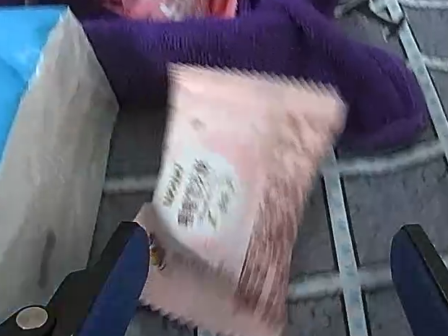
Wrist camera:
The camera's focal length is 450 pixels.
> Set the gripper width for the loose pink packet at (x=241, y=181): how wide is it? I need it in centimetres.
Something like 4 centimetres.
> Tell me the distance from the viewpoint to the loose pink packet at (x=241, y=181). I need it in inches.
Around 5 inches.
